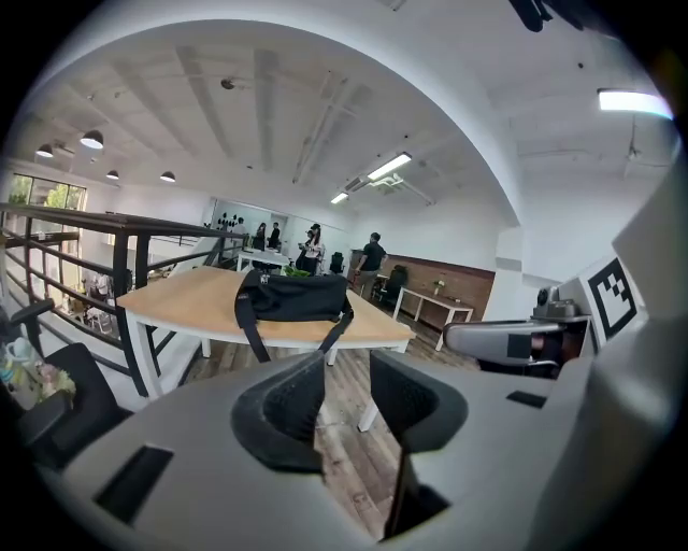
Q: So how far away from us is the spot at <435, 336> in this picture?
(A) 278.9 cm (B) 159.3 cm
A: A
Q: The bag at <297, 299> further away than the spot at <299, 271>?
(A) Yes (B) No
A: B
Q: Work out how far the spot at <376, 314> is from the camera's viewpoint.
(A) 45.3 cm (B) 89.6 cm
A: B
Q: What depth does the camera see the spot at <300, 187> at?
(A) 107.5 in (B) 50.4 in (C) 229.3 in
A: C
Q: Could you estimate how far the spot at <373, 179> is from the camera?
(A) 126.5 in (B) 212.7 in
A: A
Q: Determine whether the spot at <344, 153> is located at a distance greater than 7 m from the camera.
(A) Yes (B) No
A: B
